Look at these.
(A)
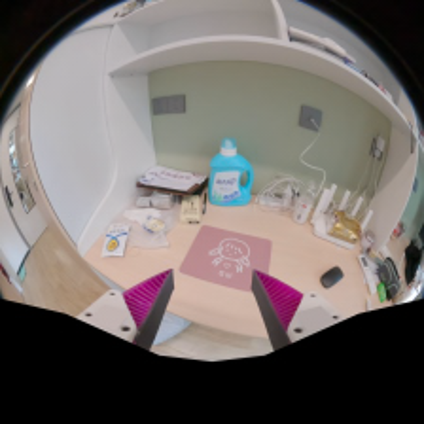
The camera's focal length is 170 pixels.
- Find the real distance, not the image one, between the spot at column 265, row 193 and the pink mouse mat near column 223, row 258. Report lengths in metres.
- 0.383 metres.
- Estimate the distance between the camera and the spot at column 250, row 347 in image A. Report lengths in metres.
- 0.798 metres.
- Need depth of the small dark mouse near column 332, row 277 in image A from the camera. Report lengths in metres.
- 0.397 metres.
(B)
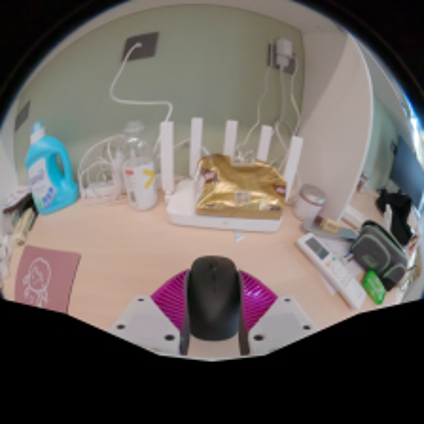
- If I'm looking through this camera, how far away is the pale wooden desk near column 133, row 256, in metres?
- 0.245 metres.
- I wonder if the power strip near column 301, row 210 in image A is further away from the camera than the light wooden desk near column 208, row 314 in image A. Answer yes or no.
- Yes.
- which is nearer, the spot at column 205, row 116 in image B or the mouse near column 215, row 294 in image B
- The mouse near column 215, row 294 in image B.
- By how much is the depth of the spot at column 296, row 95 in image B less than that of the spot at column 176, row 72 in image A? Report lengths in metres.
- 0.155 metres.
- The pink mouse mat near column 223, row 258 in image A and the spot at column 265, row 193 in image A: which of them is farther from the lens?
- The spot at column 265, row 193 in image A.
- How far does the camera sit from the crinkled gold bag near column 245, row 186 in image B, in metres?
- 0.277 metres.
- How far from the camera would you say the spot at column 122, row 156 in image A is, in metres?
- 0.585 metres.
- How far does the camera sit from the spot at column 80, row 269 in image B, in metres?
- 0.201 metres.
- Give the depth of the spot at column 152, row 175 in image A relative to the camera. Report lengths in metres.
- 0.746 metres.
